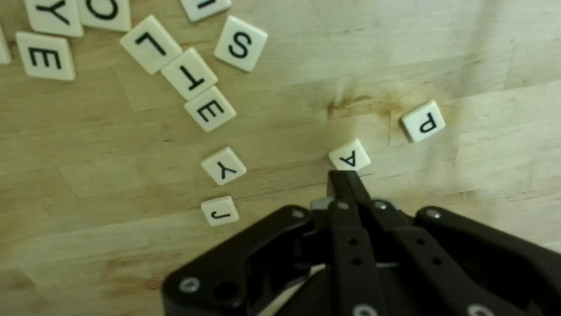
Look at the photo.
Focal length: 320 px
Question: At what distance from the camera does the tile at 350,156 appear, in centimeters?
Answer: 18.5

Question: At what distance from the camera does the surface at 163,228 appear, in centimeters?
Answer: 20.5

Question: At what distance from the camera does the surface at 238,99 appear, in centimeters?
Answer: 16.0

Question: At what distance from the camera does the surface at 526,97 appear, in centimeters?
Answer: 17.5

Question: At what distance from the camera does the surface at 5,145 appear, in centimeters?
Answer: 16.3

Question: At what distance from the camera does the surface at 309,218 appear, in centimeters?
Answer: 12.0

